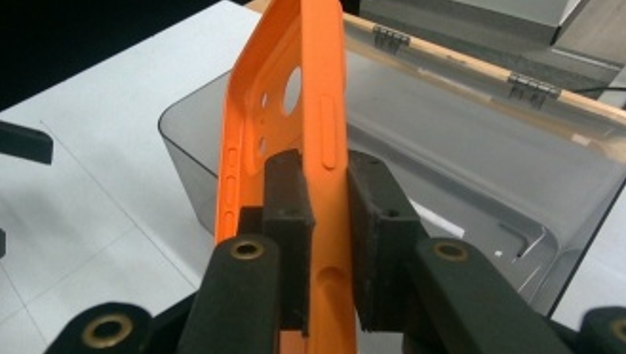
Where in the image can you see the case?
(299, 88)

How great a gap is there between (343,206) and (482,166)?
0.939 ft

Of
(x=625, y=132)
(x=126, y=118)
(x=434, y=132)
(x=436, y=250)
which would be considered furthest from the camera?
(x=126, y=118)

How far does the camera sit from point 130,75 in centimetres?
46.3

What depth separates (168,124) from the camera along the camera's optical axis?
0.258 meters

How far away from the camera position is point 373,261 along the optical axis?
77 mm

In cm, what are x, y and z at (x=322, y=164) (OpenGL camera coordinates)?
(0.2, 0.3, -9.7)

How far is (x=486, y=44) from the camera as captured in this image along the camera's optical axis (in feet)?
5.570

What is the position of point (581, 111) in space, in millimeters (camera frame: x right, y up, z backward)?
(156, 38, -251)

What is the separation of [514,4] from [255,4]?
1444 millimetres

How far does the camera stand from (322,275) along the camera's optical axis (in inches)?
3.39

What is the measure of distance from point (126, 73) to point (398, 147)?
325 millimetres

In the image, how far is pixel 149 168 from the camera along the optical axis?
363 millimetres

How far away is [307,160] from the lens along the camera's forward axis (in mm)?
97

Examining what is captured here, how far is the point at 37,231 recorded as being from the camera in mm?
319

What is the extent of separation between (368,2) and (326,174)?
2.049 m

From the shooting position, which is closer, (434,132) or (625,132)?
(625,132)

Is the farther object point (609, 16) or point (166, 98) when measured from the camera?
point (609, 16)
